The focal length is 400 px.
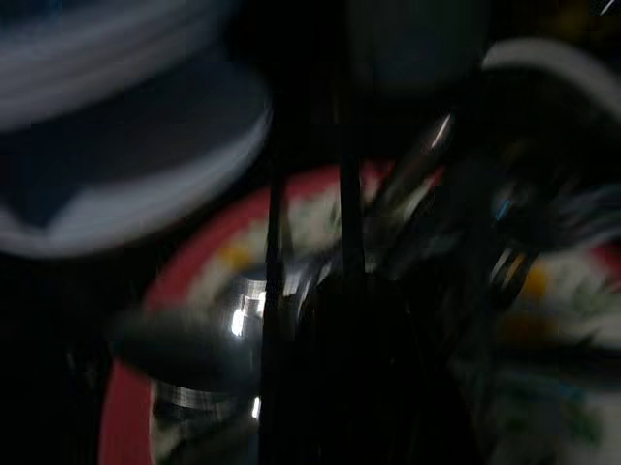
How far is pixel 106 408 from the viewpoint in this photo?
6.34 inches

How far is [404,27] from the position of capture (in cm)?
26.4

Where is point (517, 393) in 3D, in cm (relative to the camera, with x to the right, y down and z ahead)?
(6.9, 5.5, 13.3)

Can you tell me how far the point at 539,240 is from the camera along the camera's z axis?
0.531 ft

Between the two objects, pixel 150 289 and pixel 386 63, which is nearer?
pixel 150 289

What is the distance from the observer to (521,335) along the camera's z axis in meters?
0.14

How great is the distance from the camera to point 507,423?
0.13 metres

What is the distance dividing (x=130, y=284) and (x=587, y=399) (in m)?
0.21

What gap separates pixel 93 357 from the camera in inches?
7.29

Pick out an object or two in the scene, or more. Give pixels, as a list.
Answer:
- spoon [184,350]

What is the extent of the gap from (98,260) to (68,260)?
0.02 meters

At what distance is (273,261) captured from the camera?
180 millimetres

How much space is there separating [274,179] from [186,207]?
0.05m

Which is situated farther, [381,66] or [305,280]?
[381,66]

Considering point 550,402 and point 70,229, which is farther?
point 70,229

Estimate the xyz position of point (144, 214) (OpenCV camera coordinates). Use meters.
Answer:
(-0.097, -0.010, 0.223)

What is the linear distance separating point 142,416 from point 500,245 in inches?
6.30

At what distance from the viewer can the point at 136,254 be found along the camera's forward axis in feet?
0.74
